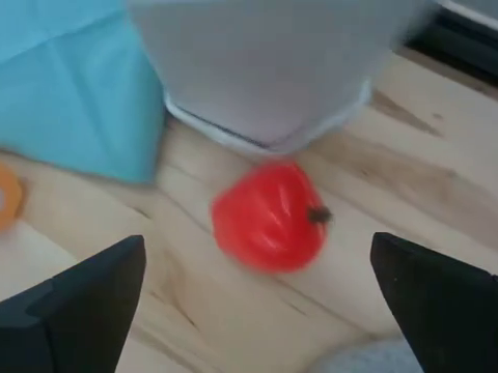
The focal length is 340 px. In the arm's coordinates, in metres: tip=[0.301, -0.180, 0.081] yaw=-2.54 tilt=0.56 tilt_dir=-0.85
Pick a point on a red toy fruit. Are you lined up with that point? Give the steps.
Red toy fruit: pixel (271, 216)
Going straight down, the gripper lands at: (257, 248)
Error right in the image ≈ 0.007 m
Error up in the image ≈ 0.013 m
Image right, in the arm's axes = (cos(yaw), sin(yaw)) = (cos(-2.54), sin(-2.54)) = (-0.824, -0.566)
Image up, in the arm's axes = (-sin(yaw), cos(yaw)) = (0.566, -0.824)
Move = error right * image right + error up * image up = 0.007 * (-0.824, -0.566) + 0.013 * (0.566, -0.824) = (0.002, -0.015) m
New position = tip + move = (0.301, -0.180) + (0.002, -0.015) = (0.303, -0.195) m
Length of the move = sqrt(0.002^2 + (-0.015)^2) = 0.015 m
Lined up (within 0.02 m)? 0.015 < 0.02, so yes
